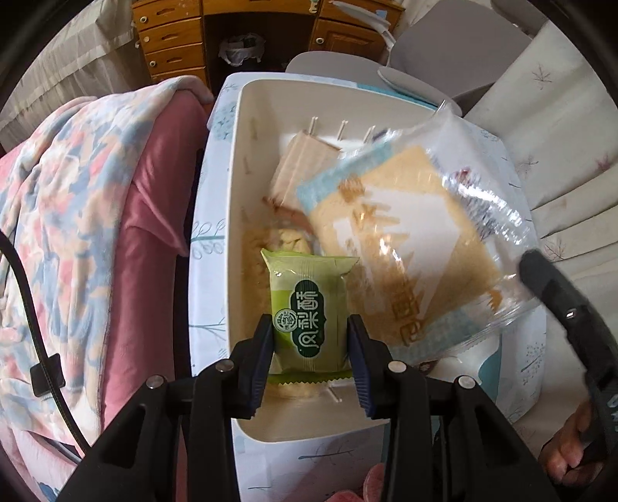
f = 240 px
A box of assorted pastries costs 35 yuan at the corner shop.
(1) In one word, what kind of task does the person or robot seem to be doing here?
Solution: Sorting
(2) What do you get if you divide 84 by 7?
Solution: Dividing 84 by 7 gives 12.
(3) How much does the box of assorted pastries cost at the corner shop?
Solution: 35 yuan
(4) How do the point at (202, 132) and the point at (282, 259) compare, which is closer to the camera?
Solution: The point at (282, 259).
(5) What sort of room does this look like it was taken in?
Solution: A bedroom
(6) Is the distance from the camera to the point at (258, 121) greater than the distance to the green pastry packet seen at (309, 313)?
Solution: Yes.
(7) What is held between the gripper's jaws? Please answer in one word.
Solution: Packet
